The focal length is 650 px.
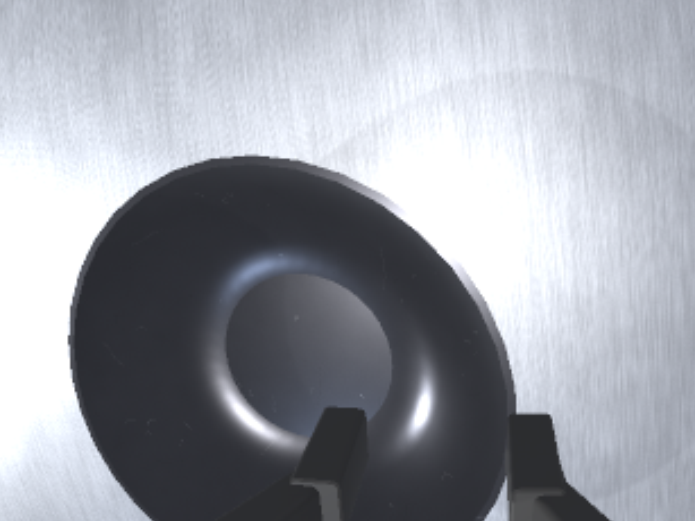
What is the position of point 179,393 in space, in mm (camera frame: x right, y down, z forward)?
(-77, 60, 290)

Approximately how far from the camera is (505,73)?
23.4 centimetres

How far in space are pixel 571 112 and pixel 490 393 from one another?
10.9 centimetres

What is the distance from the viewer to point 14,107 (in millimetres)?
298

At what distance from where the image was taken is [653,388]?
0.810 ft

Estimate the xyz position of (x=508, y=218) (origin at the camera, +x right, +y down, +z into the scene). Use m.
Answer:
(0.062, -0.016, 0.247)

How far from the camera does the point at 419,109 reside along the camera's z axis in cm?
24.6

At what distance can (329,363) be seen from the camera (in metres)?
0.28

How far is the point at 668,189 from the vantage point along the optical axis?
8.94 inches

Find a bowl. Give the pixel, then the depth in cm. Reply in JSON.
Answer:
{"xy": [277, 338], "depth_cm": 28.1}

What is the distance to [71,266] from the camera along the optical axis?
1.010ft

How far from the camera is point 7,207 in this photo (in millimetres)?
312
